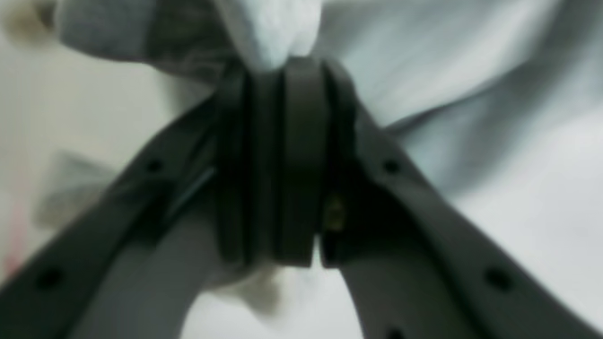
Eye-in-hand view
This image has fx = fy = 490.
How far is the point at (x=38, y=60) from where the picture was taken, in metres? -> 0.453m
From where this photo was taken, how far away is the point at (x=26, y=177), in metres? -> 0.402m
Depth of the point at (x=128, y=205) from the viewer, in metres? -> 0.076m
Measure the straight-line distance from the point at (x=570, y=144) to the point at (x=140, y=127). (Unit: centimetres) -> 41.3cm
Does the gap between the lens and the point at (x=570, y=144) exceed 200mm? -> Yes
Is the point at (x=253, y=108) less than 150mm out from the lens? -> Yes
